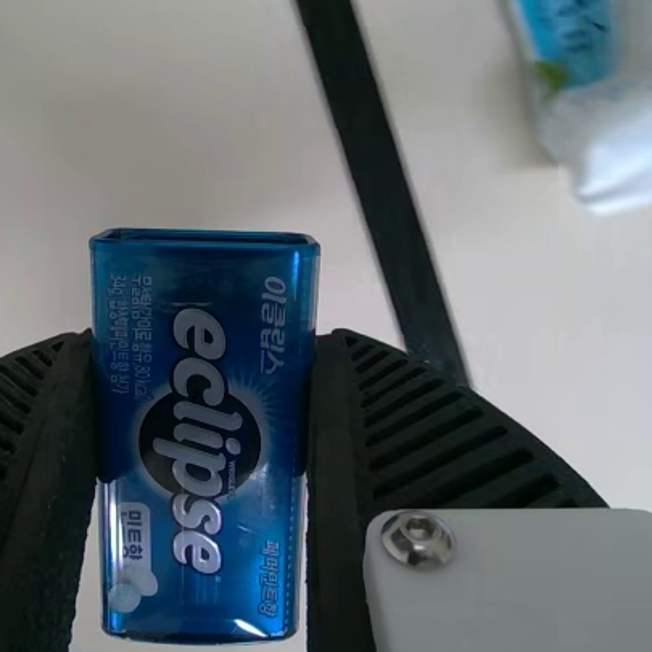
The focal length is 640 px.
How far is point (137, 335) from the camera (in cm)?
10.6
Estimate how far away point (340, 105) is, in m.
0.207
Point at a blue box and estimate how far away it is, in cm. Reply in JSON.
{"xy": [202, 488], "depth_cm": 10.9}
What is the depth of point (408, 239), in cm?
21.1
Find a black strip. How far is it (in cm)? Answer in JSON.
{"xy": [372, 150], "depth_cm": 20.8}
